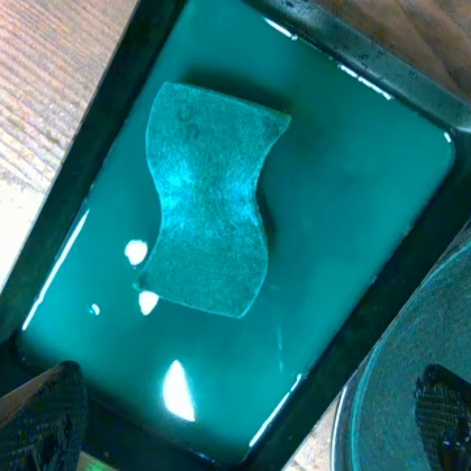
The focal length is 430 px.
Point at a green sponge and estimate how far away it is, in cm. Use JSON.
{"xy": [213, 132], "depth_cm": 21.2}
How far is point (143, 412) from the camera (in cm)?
28.4
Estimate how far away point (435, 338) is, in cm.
26.5
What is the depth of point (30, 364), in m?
0.278
